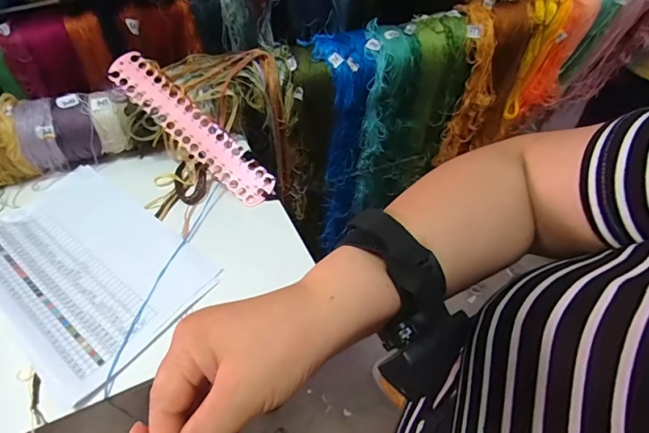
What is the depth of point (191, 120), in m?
0.60
